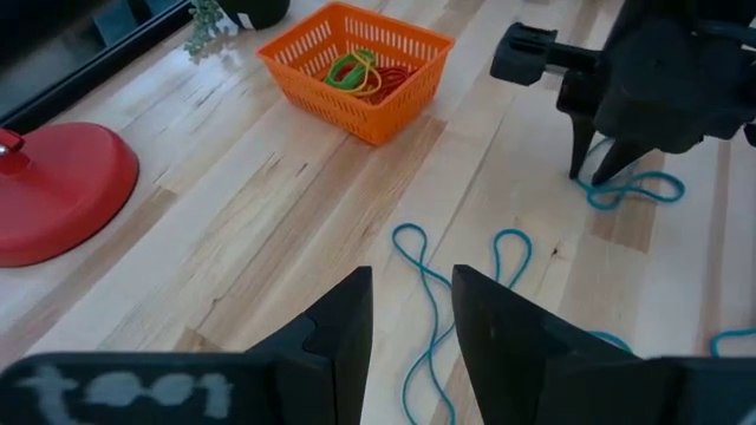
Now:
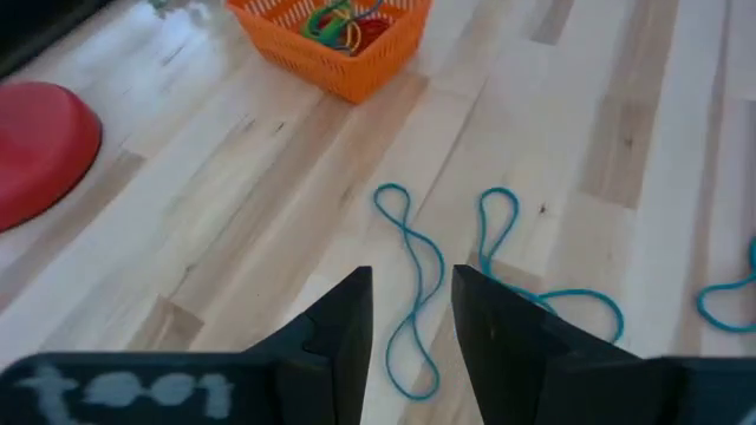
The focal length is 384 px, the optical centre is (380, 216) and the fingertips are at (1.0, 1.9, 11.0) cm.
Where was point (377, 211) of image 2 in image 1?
[395, 250]
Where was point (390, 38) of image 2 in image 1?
[409, 86]
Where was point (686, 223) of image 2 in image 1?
[698, 268]
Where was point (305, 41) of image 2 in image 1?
[329, 89]
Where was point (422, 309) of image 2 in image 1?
[438, 347]
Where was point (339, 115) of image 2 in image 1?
[360, 157]
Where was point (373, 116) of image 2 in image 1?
[392, 158]
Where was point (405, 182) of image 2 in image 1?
[422, 222]
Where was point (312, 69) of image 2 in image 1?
[335, 114]
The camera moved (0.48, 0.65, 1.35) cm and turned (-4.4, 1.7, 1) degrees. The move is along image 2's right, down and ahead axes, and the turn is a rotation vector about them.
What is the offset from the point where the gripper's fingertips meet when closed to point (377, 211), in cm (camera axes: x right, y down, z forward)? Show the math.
Same point in image 1: (395, 250)
Lens distortion: small
With the camera's turn undone = (395, 250) rotated by (4.4, -1.7, -1) degrees = (384, 220)
Parallax in y = 220 - 211 = 9 px, too small to triangulate
Depth by eye: about 27.1 cm
Right of the camera = (x - centre x) * depth / focal length = (377 - 380) * 27.1 / 384 = -0.2 cm
Down from the camera = (y - centre y) * depth / focal length = (211 - 216) * 27.1 / 384 = -0.4 cm
From the fingertips = (right, down, depth) - fingertips = (-0.2, -0.4, 27.1) - (1.0, 1.9, 11.0) = (-1.2, -2.3, 16.1) cm
Between the fingers? no
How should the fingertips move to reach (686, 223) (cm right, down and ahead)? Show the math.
Same point in image 1: (698, 268)
Lens distortion: small
With the camera's turn undone = (698, 268) rotated by (4.4, -1.7, -1) degrees = (678, 232)
Parallax in y = 232 - 223 = 9 px, too small to triangulate
Depth by eye: about 24.8 cm
Right of the camera: about 20.1 cm
Down from the camera: about 0.5 cm
From the fingertips = (right, down, depth) - fingertips = (20.1, 0.5, 24.8) - (1.0, 1.9, 11.0) = (19.1, -1.4, 13.8) cm
Between the fingers? no
